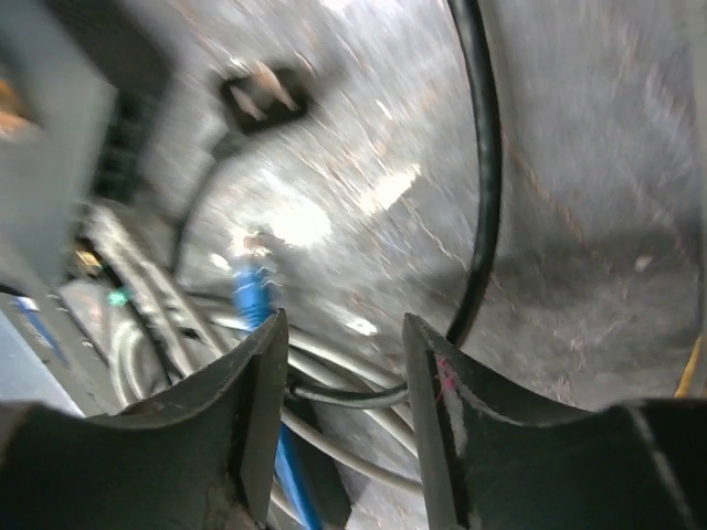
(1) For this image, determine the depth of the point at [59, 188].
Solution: roughly 18.0 cm
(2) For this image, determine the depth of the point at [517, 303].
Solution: roughly 14.1 cm
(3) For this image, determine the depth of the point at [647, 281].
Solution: roughly 11.8 cm
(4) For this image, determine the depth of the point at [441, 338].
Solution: roughly 11.9 cm
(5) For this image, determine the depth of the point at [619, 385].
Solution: roughly 13.8 cm
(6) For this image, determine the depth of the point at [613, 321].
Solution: roughly 12.9 cm
